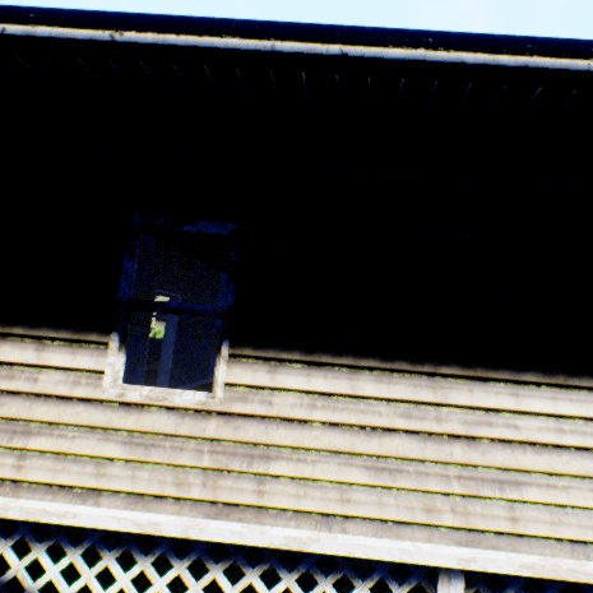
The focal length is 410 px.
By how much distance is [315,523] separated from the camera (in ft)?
11.1

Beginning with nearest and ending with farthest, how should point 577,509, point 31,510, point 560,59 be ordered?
point 560,59
point 577,509
point 31,510

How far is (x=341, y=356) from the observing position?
3481 millimetres

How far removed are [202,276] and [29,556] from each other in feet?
25.3

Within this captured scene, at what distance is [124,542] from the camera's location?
3.65m

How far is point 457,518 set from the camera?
324 centimetres

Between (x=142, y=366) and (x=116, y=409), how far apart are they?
4.87 m

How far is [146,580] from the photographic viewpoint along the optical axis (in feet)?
14.6

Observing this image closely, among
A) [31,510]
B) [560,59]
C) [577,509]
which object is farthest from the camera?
[31,510]

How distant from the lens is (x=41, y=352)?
3827 millimetres

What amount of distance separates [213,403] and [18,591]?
2.76 m

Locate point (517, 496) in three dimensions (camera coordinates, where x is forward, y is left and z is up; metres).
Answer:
(3.19, -1.79, -1.62)

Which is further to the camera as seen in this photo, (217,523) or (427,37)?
(217,523)

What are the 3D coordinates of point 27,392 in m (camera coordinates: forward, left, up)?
(3.81, 2.29, -0.82)

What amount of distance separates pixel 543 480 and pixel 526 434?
0.38m

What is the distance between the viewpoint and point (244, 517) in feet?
11.4

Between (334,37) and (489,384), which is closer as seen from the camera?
(334,37)

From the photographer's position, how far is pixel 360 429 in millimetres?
3403

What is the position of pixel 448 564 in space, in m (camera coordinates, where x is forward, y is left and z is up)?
(3.11, -1.18, -2.06)

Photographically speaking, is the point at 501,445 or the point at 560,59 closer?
the point at 560,59

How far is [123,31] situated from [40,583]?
4.31 m

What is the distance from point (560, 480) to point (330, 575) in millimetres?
2020

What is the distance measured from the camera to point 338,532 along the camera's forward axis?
11.0ft
